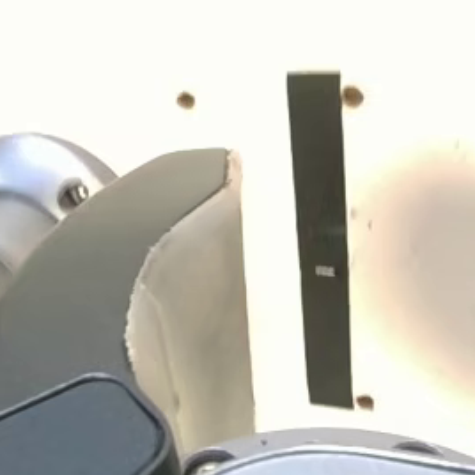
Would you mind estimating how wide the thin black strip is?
0.8 inches
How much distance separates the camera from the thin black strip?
10.9 inches
